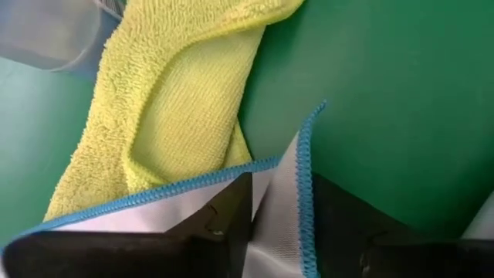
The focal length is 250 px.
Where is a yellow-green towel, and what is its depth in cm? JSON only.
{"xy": [162, 136], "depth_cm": 12.9}
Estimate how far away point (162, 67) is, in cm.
12.3
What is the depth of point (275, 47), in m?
0.138
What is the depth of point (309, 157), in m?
0.096
